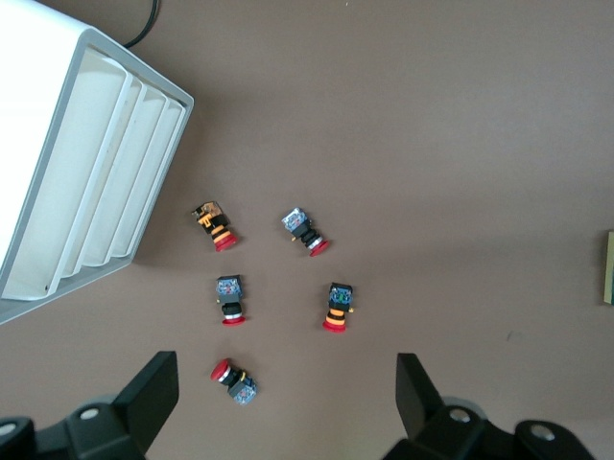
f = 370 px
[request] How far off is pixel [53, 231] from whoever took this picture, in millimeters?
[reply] 373 millimeters, roughly.
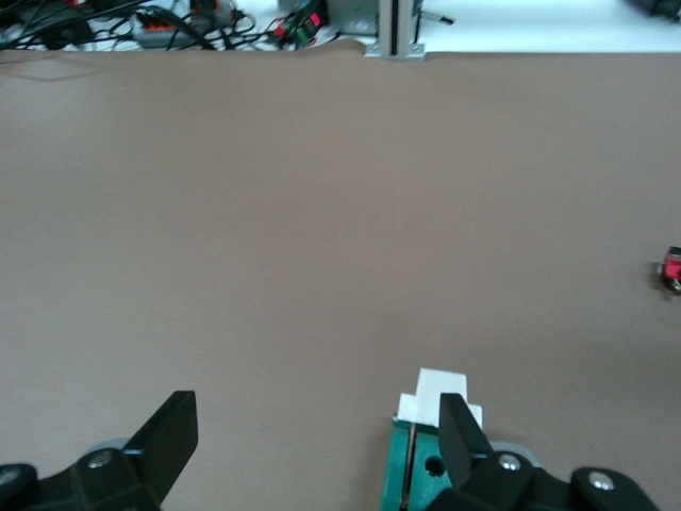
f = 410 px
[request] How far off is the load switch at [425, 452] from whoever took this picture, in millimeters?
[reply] 176 millimeters, roughly.
